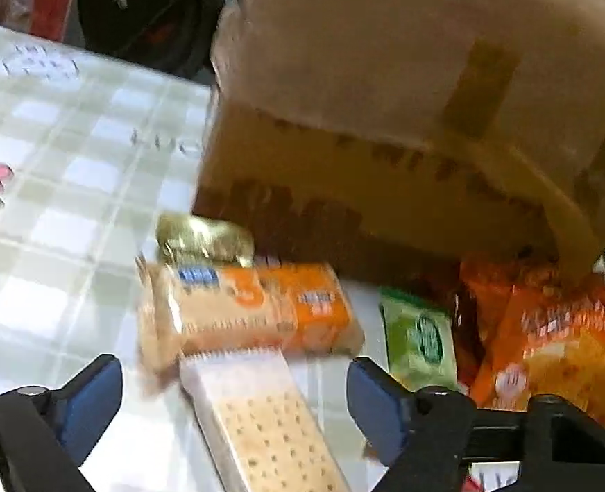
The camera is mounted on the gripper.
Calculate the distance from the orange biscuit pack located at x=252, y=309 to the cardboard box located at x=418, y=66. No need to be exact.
14 cm
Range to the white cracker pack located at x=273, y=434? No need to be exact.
21 cm
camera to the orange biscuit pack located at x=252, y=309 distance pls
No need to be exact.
24 cm
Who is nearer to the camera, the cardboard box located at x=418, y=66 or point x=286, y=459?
Point x=286, y=459
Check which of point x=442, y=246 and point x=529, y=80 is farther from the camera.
Point x=442, y=246
